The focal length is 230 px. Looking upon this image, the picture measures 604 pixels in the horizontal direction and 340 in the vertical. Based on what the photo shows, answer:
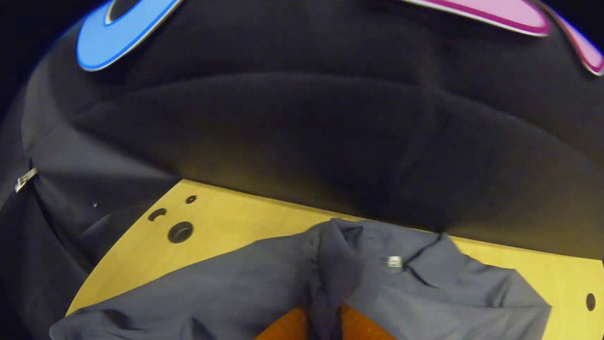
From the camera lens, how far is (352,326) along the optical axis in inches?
3.48

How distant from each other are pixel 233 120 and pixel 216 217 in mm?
230

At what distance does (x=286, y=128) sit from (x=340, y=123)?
5.6 centimetres

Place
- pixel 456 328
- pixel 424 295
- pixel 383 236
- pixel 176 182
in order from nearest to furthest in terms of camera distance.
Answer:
pixel 456 328
pixel 424 295
pixel 383 236
pixel 176 182

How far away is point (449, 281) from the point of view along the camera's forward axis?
210mm

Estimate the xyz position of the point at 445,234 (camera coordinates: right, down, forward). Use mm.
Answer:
(218, 103, 280)

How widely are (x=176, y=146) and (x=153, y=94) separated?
11.8 centimetres

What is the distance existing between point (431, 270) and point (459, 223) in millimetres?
87

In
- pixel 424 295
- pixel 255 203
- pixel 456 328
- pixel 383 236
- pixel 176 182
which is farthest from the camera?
pixel 176 182

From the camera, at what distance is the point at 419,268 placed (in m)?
0.240

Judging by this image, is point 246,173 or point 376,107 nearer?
point 376,107

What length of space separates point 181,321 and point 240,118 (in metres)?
0.281

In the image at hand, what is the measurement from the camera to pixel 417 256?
25.8cm

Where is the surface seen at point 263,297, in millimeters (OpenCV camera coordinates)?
(-49, 165, 221)

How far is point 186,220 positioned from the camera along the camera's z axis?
38.6 cm

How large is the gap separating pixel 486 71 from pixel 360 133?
12.4 centimetres

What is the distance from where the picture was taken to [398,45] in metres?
0.116

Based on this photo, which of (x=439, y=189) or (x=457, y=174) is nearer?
(x=457, y=174)

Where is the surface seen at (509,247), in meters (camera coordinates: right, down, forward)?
(0.365, 0.134, 0.247)

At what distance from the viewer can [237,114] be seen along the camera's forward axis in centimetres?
22.4

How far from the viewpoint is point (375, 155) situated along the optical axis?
21.1 cm

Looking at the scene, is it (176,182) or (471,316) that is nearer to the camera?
(471,316)

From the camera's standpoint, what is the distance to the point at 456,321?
12.9 centimetres
